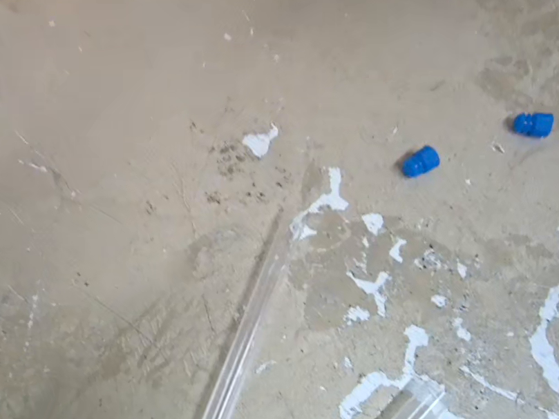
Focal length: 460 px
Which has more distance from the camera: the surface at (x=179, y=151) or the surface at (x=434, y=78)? The surface at (x=434, y=78) is the farther one.
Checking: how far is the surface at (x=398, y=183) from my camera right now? Close to 350 mm.
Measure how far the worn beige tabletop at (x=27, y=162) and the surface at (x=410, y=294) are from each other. It's about 282 mm.
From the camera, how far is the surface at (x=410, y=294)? Depth: 311 mm.
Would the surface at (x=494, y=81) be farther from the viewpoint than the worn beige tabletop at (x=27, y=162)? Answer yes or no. yes
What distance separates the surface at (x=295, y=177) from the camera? I'd estimate 343 mm.
